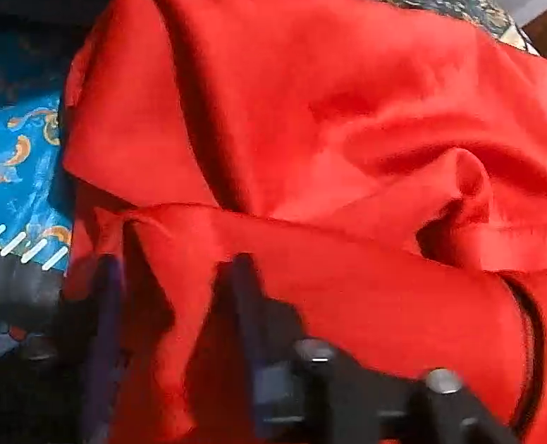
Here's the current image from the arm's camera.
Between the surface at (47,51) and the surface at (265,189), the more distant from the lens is the surface at (47,51).
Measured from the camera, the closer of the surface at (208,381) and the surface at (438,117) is the surface at (208,381).
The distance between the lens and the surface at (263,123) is 5.8 in.
